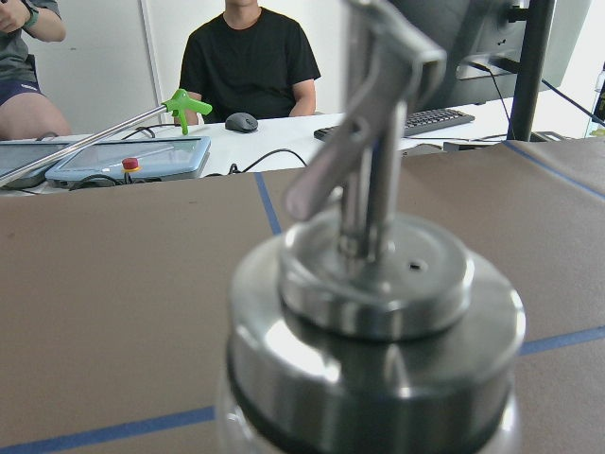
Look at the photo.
Of the spot at pixel [310, 200] and the spot at pixel [493, 54], the shallower in depth is the spot at pixel [310, 200].
Along the camera's viewing axis, the spot at pixel [531, 414] is 0.263m out.
The estimated depth of the spot at pixel [534, 204] from the camera is 0.519m.
The spot at pixel [544, 297] and the spot at pixel [306, 248] differ in depth, and the closer of them is the spot at pixel [306, 248].
The spot at pixel [284, 254] has a depth from the camera of 0.145m.
